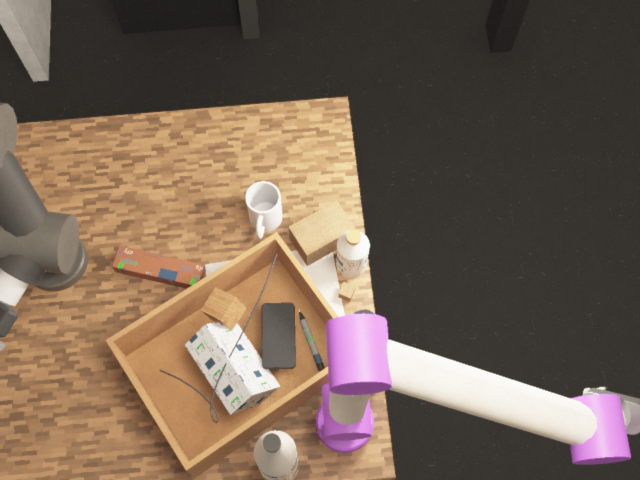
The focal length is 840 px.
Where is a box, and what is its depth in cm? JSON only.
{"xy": [319, 232], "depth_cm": 178.3}
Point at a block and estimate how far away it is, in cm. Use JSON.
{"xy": [223, 308], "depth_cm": 166.7}
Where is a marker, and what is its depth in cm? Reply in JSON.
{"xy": [311, 342], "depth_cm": 174.4}
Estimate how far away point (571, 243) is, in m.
2.808
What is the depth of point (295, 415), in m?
1.706
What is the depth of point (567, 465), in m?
2.536
